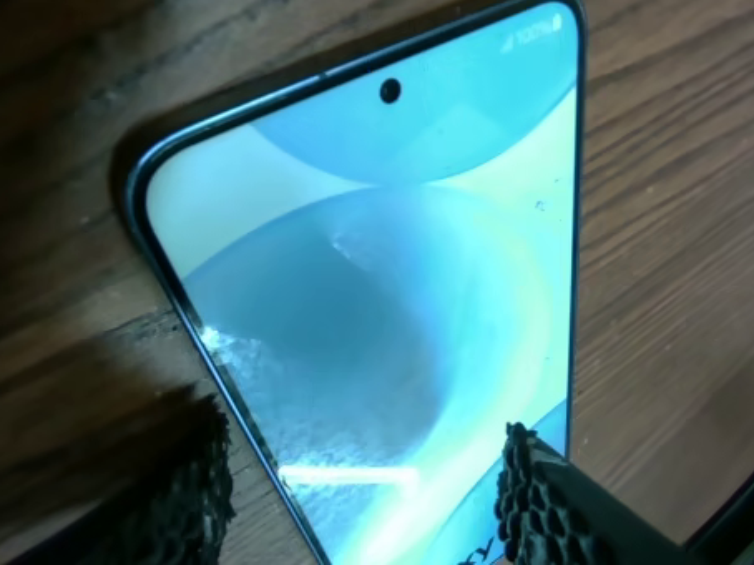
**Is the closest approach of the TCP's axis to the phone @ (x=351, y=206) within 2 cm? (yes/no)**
No.

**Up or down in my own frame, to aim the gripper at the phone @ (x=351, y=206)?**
Up.

